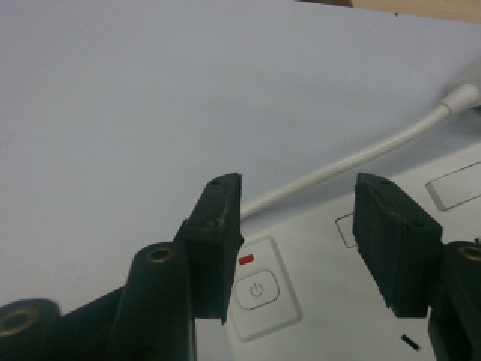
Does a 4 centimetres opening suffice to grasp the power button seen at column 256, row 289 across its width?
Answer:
Yes
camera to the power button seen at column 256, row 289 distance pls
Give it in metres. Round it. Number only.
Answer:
0.14
